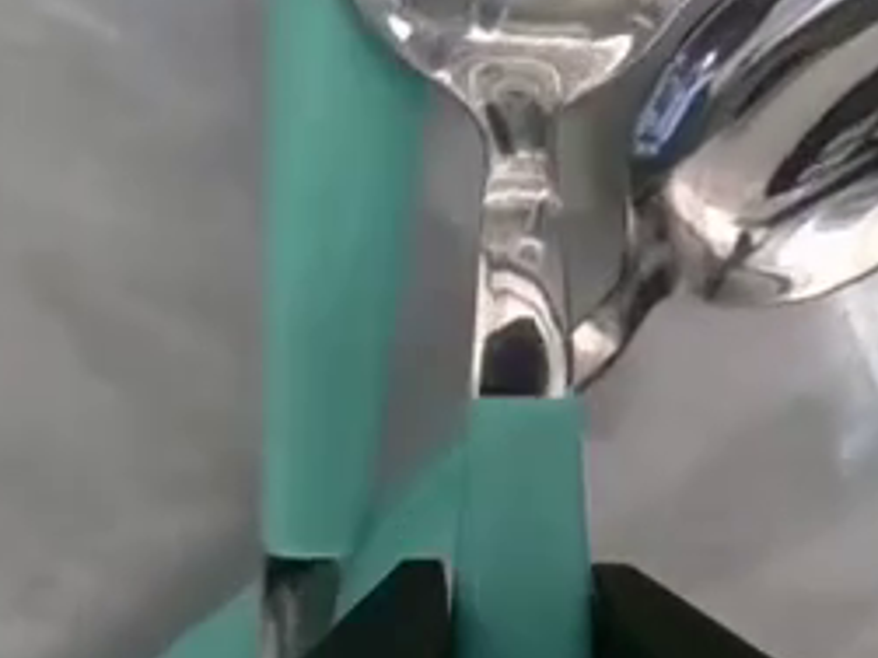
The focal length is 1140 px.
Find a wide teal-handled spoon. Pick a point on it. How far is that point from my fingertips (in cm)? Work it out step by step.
Where the fingertips would meet: at (514, 616), depth: about 10.9 cm
Wide teal-handled spoon: at (344, 96), depth: about 11.8 cm
Ahead = object depth - fingertip depth = 11.8 - 10.9 = 0.9 cm
Right of the fingertips: about -1.7 cm
Down from the fingertips: about -5.3 cm
Straight-line distance = sqrt(ahead^2 + right^2 + down^2) = sqrt(0.9^2 + (-1.7)^2 + (-5.3)^2) = 5.6 cm
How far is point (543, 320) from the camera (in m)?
0.113
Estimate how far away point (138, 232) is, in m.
0.133
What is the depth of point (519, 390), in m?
0.111
